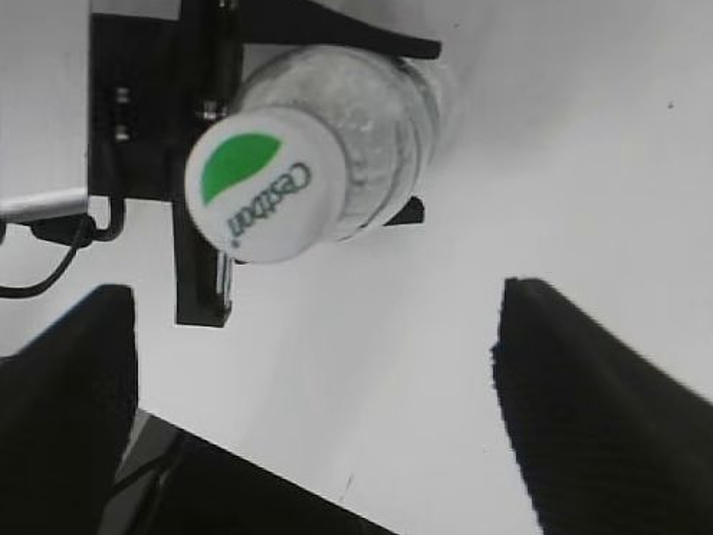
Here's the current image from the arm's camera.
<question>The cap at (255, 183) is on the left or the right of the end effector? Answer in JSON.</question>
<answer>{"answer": "left"}</answer>
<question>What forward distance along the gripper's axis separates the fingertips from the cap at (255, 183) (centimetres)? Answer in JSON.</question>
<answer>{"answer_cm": 2.4}</answer>
